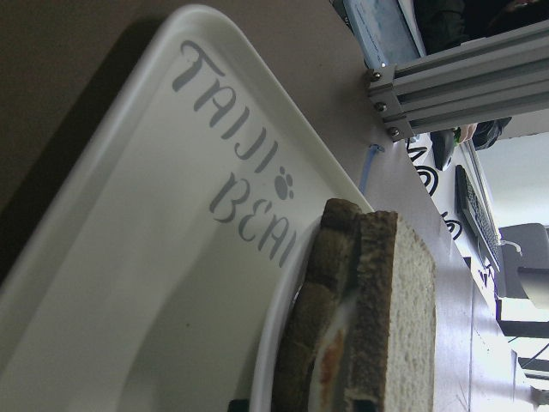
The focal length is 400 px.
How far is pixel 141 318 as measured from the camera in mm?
151

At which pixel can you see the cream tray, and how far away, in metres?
[104,284], 0.140 metres

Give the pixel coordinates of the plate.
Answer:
[273,352]

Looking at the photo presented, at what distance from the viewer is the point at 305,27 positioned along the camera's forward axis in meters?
0.275

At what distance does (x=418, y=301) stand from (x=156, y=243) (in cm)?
12.1

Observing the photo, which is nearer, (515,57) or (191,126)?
(191,126)

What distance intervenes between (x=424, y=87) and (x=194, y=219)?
0.801 feet

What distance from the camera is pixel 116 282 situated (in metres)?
0.144

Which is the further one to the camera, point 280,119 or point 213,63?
point 280,119

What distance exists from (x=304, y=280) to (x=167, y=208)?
67 mm

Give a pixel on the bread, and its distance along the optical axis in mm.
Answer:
(403, 310), 168 mm

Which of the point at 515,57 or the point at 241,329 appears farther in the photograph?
the point at 515,57

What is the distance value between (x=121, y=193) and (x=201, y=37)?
8.9 centimetres

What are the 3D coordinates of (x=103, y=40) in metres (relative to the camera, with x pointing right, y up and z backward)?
(-0.064, 0.063, -0.149)

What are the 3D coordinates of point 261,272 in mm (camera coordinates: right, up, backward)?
(-7, -34, -212)

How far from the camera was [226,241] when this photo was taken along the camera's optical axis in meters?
0.193

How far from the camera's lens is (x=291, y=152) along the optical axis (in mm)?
246

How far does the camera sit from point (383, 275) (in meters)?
0.161

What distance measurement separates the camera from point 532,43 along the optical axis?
0.281 meters

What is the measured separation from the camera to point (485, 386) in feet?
2.054
